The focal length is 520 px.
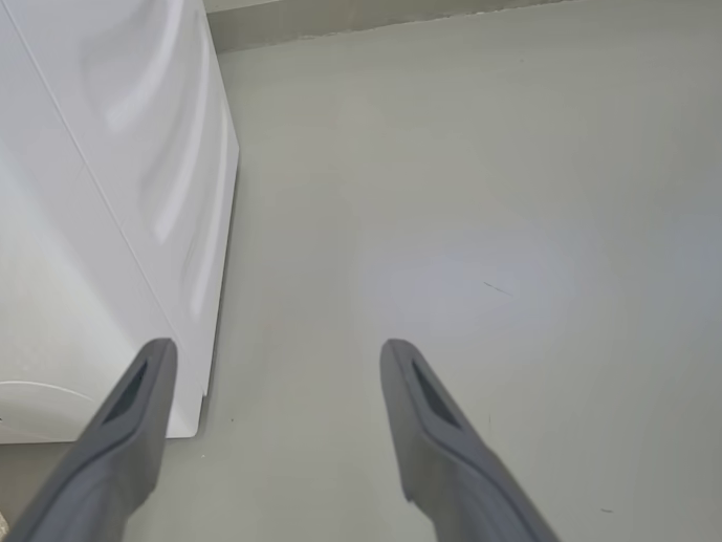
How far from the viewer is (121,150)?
28.0 centimetres

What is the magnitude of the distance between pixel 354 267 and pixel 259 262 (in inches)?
3.89

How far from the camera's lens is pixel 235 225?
0.564 meters

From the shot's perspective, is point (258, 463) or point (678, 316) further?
point (678, 316)

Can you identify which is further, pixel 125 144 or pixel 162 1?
pixel 162 1

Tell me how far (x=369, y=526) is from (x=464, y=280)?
23.5 centimetres

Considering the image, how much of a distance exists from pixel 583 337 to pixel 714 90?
39.8 centimetres

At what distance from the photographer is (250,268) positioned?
52.2 cm

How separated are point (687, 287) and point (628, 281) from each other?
0.045 meters

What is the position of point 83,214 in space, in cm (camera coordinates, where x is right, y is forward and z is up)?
(-13.7, 23.5, 2.8)

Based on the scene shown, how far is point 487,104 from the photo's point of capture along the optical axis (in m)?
0.673

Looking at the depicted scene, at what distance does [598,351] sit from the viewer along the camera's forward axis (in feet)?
1.479

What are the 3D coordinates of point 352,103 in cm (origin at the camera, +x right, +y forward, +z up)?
(-1.2, 69.5, 22.4)

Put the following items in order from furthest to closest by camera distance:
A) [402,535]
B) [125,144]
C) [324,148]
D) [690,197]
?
1. [324,148]
2. [690,197]
3. [402,535]
4. [125,144]

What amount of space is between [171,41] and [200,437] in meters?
0.322

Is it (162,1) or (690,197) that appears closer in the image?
(162,1)

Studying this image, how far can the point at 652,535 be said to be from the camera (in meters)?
0.363

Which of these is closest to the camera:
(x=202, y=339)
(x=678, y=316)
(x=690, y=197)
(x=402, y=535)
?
(x=402, y=535)

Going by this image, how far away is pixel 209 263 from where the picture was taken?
0.456m

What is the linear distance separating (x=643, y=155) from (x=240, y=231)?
17.10 inches

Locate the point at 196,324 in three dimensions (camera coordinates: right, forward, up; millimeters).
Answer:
(-133, 402, -44)

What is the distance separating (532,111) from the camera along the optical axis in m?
0.658

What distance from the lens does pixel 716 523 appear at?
36.6cm
